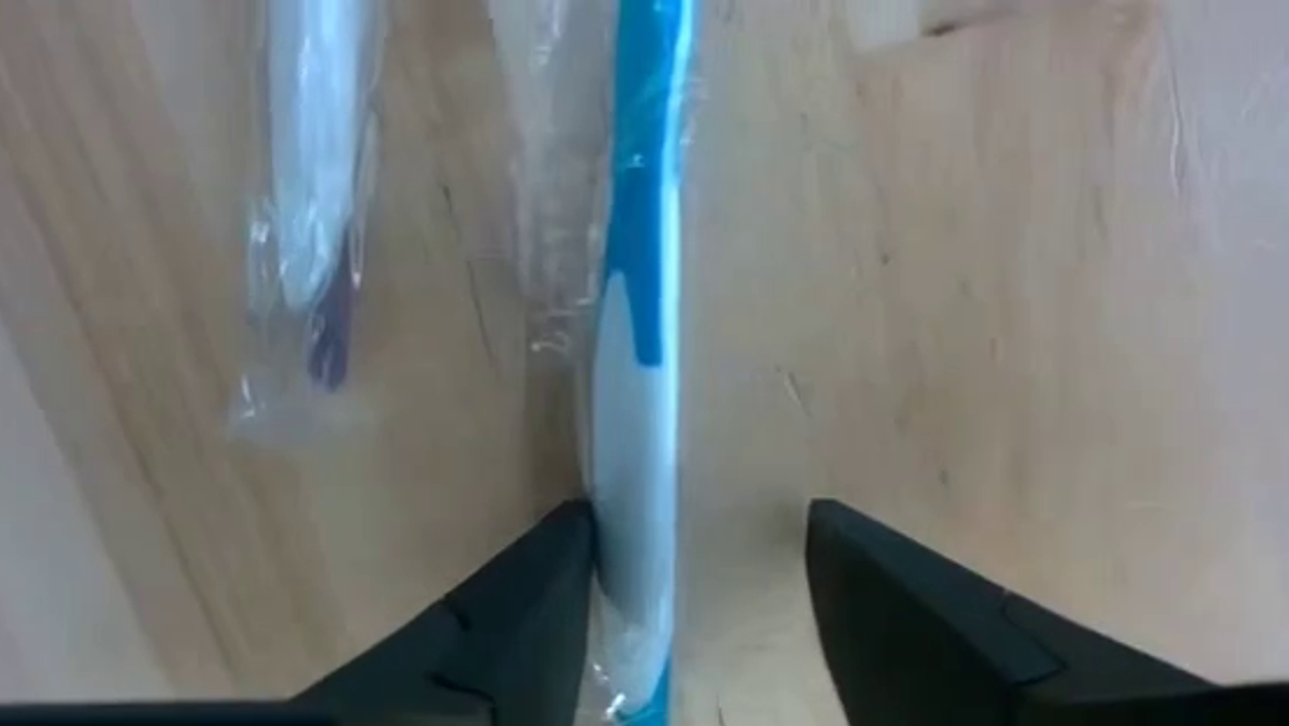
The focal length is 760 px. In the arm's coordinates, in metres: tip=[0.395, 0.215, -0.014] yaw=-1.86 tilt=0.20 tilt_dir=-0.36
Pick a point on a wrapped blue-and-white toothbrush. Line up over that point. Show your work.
Wrapped blue-and-white toothbrush: at (643, 350)
Going straight down, the gripper lands at: (713, 539)
Offset right in the picture: about -0.010 m
Offset up in the picture: about 0.028 m
Picture right, in the arm's axes = (cos(yaw), sin(yaw)) = (cos(-1.86), sin(-1.86)) = (-0.285, -0.958)
Picture up, in the arm's axes = (-sin(yaw), cos(yaw)) = (0.958, -0.285)
Move = offset right * picture right + offset up * picture up = -0.010 * (-0.285, -0.958) + 0.028 * (0.958, -0.285) = (0.030, 0.002) m
New position = tip + move = (0.395, 0.215) + (0.030, 0.002) = (0.425, 0.217) m
Length of the move = sqrt(0.030^2 + 0.002^2) = 0.030 m
Lined up before moving (within 0.02 m)? 0.030 >= 0.02, so no
